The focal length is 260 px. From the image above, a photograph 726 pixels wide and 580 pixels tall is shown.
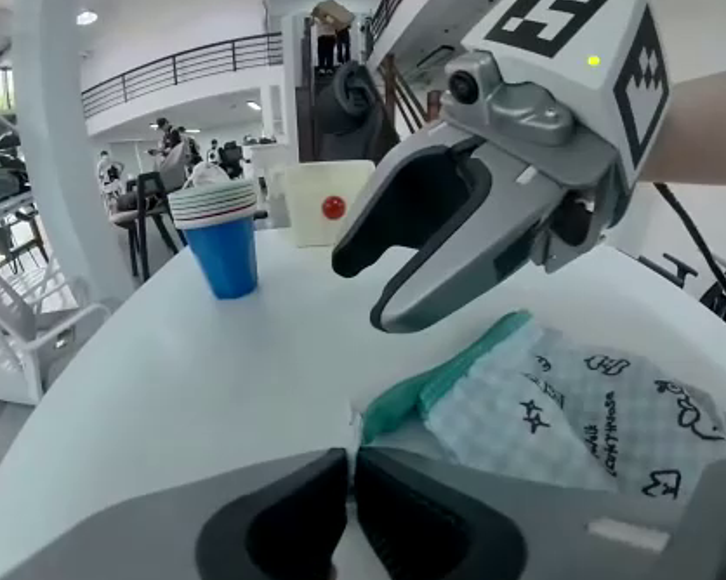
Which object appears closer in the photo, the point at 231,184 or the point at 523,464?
the point at 523,464

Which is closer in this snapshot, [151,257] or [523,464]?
[523,464]

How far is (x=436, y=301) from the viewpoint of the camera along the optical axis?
0.358ft

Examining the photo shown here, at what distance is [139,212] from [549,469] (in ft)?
5.329

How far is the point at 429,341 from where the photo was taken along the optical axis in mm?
181

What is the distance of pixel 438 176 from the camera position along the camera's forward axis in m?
0.145

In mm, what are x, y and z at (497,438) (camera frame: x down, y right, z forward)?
(62, 60, 96)

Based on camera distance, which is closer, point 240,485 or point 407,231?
point 240,485

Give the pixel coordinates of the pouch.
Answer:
(601, 403)

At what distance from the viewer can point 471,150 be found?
0.410ft

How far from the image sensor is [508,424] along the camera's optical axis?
0.327 feet

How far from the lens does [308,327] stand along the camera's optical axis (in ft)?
0.641

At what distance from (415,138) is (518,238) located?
8.9cm

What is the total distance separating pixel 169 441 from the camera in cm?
10.3

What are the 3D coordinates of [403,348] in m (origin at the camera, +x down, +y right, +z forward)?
(0.039, 0.028, 0.175)

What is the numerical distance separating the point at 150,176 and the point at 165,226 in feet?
2.471

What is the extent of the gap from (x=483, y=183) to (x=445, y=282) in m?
0.047

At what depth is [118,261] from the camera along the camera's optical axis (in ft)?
3.378
